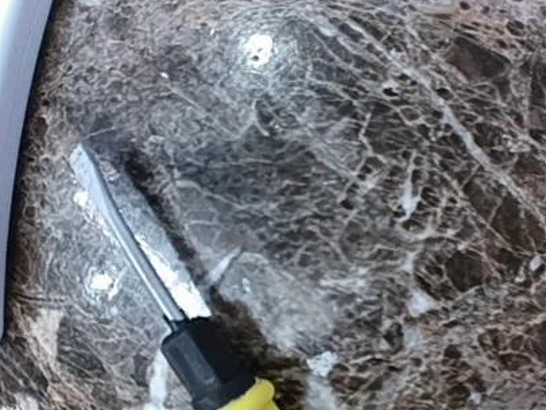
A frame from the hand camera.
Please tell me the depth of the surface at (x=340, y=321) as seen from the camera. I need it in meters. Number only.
0.095

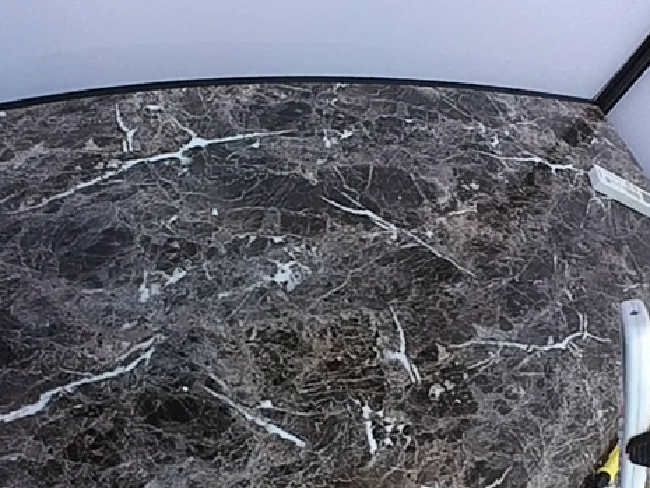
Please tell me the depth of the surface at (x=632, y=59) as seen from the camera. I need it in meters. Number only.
0.749

